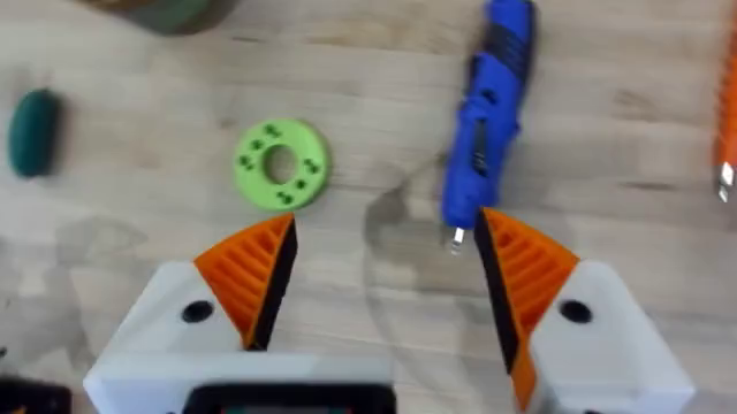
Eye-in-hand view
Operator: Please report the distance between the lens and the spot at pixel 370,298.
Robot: Looks like 0.412 metres.
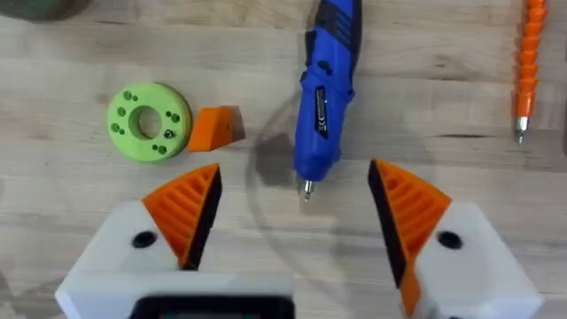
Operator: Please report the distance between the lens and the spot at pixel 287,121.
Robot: Looks like 0.363 metres.
